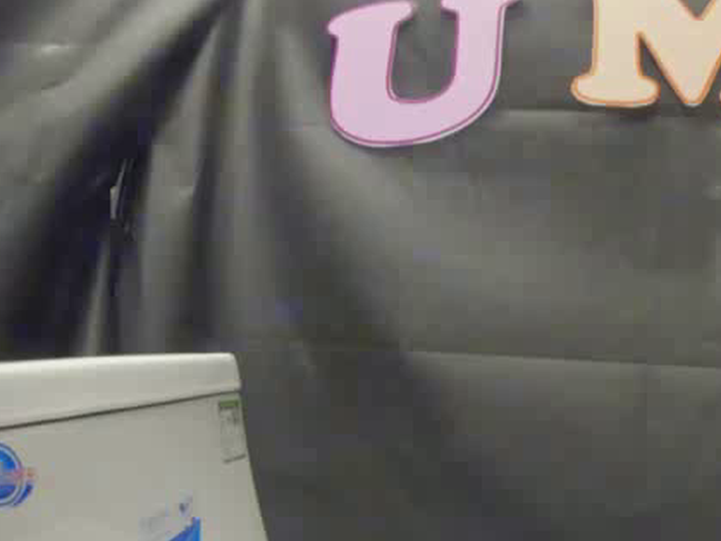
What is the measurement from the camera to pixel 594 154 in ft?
2.277

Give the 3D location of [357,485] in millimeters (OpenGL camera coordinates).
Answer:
(-19, -326, -725)

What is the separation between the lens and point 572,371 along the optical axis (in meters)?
0.633

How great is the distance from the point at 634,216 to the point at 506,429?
35.2 cm

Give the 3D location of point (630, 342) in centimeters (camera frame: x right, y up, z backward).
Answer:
(32.1, -9.4, -61.4)

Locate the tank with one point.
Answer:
[97,503]

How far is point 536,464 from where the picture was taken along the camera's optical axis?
62.4 centimetres

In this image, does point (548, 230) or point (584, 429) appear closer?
point (584, 429)

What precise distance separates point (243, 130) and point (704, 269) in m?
0.737

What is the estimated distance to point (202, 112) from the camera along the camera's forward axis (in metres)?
0.890

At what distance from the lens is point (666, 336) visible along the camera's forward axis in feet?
1.963

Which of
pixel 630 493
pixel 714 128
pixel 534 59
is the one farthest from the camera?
pixel 534 59

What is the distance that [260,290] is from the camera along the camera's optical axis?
82.9 centimetres

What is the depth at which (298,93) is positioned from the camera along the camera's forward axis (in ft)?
2.975

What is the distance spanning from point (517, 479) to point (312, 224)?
49.2 cm

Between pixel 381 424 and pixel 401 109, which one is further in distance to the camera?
pixel 401 109

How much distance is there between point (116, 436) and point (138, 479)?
45 millimetres

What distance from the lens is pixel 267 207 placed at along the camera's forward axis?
859 mm
